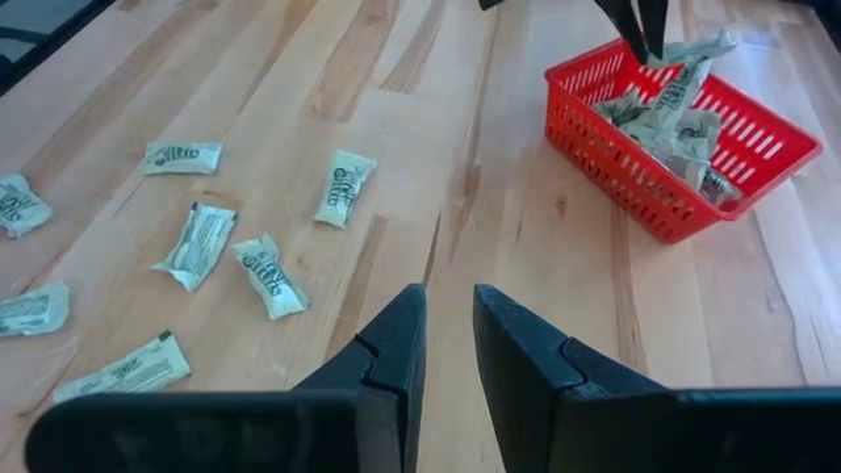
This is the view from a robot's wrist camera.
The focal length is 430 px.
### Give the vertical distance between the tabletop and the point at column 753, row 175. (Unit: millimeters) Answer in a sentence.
Its height is 20 mm.

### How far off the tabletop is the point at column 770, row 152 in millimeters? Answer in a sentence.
Its height is 37 mm.

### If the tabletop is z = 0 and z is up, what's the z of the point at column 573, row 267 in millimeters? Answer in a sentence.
It's 0 mm up.

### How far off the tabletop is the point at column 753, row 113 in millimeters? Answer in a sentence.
Its height is 52 mm.

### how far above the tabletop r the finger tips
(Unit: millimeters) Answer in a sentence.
The tips are 138 mm up.

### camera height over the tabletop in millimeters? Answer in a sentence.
It's 239 mm up.

